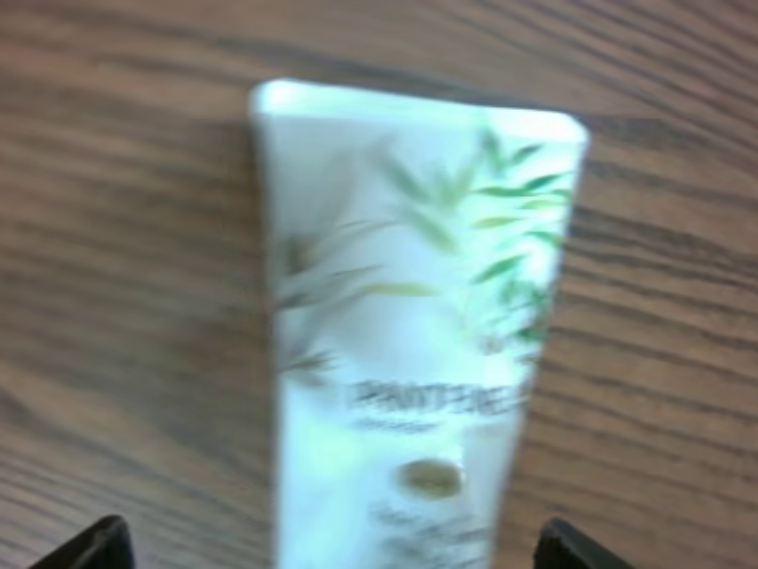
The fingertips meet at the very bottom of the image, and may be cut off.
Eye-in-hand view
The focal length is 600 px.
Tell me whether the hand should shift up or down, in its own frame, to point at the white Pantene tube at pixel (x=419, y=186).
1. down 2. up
2. up
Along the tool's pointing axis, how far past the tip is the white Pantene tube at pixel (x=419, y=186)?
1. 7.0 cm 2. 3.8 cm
1. 7.0 cm
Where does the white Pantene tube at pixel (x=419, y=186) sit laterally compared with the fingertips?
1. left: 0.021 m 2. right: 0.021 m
2. right: 0.021 m
